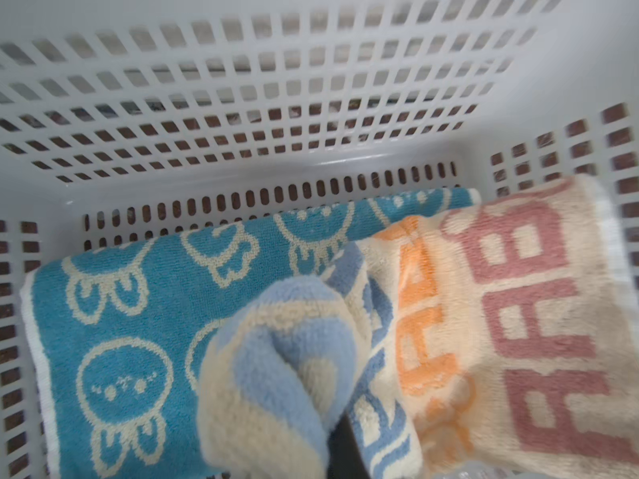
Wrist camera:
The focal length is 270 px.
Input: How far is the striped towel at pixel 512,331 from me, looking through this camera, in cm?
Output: 13.3
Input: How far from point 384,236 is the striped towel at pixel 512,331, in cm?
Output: 7.5
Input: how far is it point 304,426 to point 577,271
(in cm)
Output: 13.2
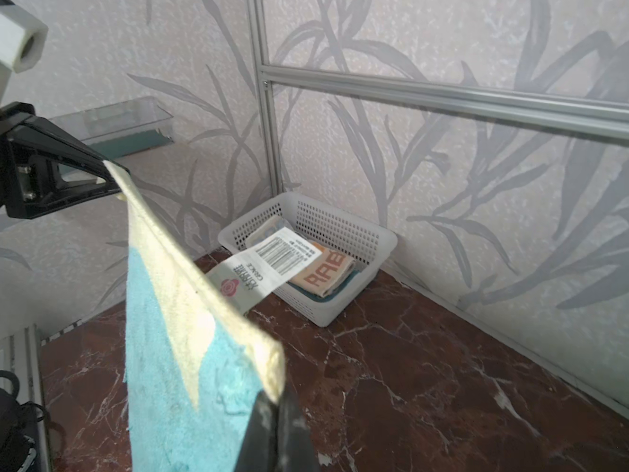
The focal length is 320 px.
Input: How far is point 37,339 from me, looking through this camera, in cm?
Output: 66.7
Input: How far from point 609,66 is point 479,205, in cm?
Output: 23.8
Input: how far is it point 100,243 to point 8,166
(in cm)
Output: 62.0
